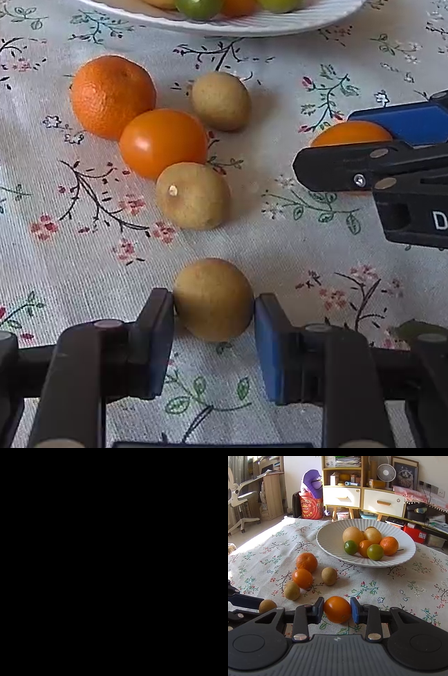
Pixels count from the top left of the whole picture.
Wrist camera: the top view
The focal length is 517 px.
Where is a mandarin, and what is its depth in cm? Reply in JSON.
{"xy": [112, 96], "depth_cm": 20.5}
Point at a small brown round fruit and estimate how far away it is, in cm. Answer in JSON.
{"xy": [213, 298], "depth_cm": 14.6}
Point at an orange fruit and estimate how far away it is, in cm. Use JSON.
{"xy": [163, 142], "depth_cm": 19.8}
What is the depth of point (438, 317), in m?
0.179
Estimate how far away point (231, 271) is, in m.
0.152
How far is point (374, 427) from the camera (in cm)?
6.5
